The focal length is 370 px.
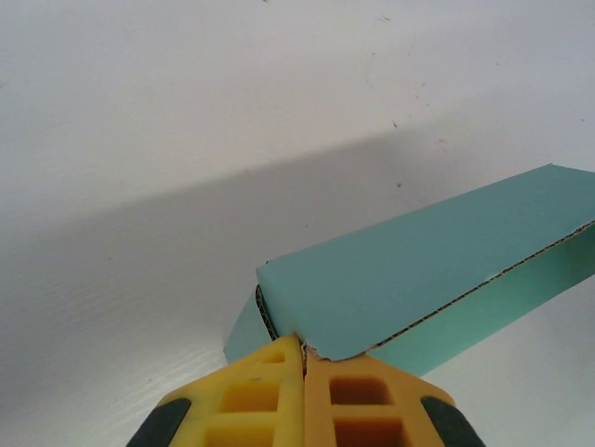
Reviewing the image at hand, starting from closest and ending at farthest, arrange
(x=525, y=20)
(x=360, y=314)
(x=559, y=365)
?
(x=360, y=314), (x=559, y=365), (x=525, y=20)

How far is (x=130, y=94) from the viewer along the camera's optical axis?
0.667ft

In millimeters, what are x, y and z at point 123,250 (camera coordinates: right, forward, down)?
(-86, 182, 13)

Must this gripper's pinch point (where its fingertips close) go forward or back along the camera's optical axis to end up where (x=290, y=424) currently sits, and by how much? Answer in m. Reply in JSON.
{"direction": "back", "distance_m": 0.036}

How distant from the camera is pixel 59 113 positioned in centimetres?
18.8

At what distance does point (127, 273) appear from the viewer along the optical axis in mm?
180

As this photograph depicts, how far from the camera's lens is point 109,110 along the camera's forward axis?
197 millimetres

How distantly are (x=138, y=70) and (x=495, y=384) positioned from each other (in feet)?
0.957

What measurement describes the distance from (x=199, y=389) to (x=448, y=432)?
0.140 feet

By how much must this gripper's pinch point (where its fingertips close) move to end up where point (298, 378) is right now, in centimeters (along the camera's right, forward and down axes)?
(-0.1, -2.3, -0.5)

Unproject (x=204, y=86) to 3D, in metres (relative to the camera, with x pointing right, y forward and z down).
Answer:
(-0.055, 0.220, -0.083)

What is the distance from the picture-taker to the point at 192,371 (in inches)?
6.96

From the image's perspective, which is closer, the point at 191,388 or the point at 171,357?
the point at 191,388

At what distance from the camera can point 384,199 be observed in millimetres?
245

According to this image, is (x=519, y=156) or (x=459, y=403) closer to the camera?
(x=459, y=403)

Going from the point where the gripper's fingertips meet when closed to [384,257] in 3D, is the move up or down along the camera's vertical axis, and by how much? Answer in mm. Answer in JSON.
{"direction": "up", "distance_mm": 24}

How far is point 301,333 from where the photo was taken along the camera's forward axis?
8.9 centimetres

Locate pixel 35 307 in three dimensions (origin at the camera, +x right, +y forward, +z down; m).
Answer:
(-0.117, 0.163, 0.038)

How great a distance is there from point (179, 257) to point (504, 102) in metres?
0.298

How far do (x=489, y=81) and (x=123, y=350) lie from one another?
0.342 meters

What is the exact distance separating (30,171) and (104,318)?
3.16 inches

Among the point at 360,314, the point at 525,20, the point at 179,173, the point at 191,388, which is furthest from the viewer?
the point at 525,20

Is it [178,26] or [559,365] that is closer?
[178,26]

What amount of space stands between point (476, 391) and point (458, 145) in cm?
17.5

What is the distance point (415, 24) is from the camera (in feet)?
0.985

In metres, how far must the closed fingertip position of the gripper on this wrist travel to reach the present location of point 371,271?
0.033

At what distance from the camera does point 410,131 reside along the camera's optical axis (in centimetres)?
26.8
